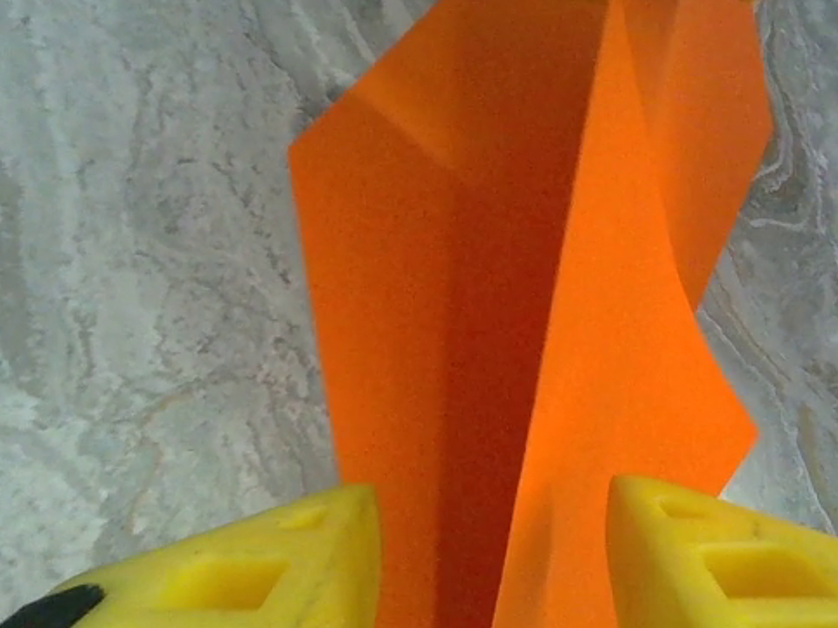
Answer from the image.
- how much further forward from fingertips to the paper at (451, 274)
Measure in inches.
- 2.4in
